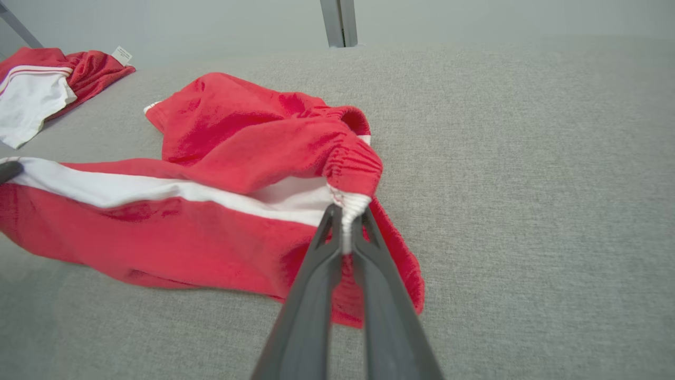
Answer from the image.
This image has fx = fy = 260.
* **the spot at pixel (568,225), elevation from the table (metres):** 0.000
